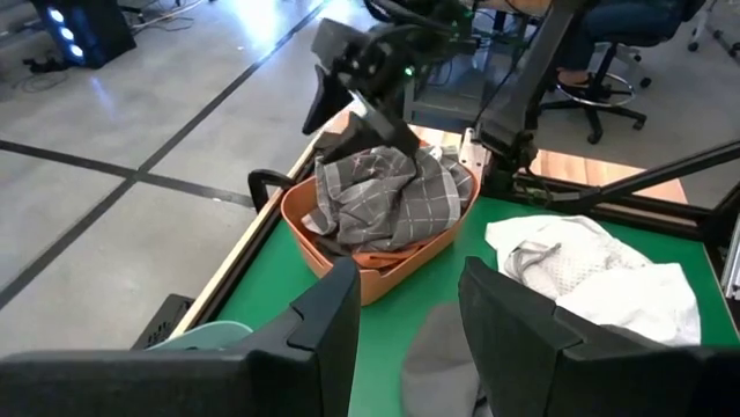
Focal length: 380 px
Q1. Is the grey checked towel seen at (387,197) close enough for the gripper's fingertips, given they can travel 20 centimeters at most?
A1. nope

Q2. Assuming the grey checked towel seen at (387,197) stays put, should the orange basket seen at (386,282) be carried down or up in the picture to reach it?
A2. up

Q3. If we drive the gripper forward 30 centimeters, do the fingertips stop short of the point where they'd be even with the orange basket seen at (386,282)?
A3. yep

